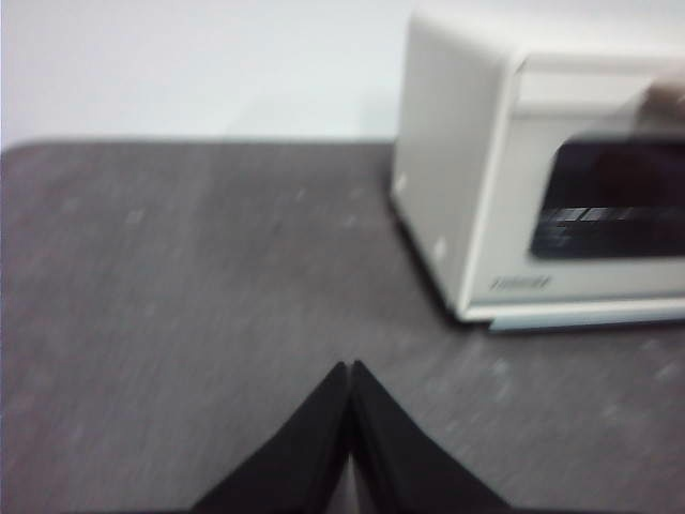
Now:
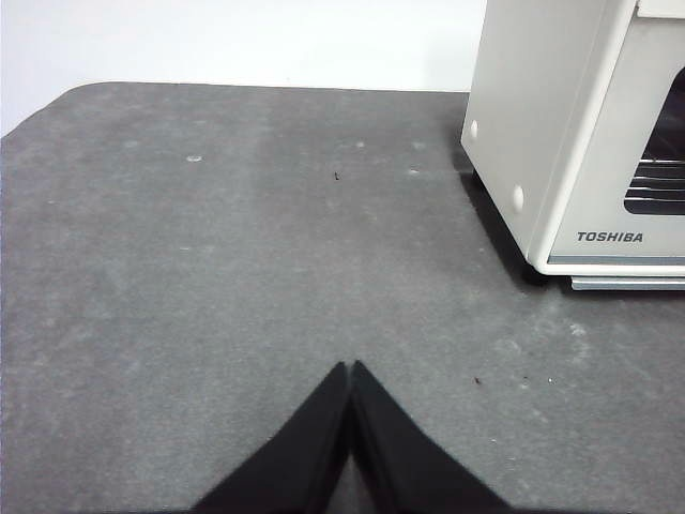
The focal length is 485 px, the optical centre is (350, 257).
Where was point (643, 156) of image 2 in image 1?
[541, 214]
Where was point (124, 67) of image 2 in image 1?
[62, 124]
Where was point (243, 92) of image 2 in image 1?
[184, 145]
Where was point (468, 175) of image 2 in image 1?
[400, 223]
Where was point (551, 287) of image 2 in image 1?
[475, 329]
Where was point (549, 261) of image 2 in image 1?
[470, 306]
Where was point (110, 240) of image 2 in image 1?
[49, 304]
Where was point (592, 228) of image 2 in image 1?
[503, 276]
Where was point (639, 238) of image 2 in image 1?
[545, 284]
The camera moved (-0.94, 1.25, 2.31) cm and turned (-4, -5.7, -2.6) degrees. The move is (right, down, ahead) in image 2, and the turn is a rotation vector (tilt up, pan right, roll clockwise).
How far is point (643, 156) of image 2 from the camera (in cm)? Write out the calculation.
Same point in image 1: (541, 214)
Lens distortion: small
Without the rotation = (541, 214) rotated by (4, 5.7, 2.6) degrees = (604, 187)
Parallax in x = 604 - 643 = -39 px
Pixels from centre = 604 - 350 = 254 px
Depth = (focal length * move right - pixels from centre * move ahead) / parallax = (485 * (-0.94) - 254 * 2.31) / (-39) = (-455.9 - 586.74) / (-39) = -1042.64 / (-39) = 26.7 cm
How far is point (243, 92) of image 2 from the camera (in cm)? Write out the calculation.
Same point in image 1: (184, 145)
Lens distortion: small
Without the rotation = (184, 145) rotated by (4, 5.7, 2.6) degrees = (240, 106)
Parallax in y = 106 - 92 = 14 px
Pixels from centre = 106 - 257 = -151 px
Depth = (focal length * move down - pixels from centre * move ahead) / parallax = (485 * 1.25 - (-151) * 2.31) / 14 = (606.25 - (-348.81)) / 14 = 955.06 / 14 = 68.2 cm
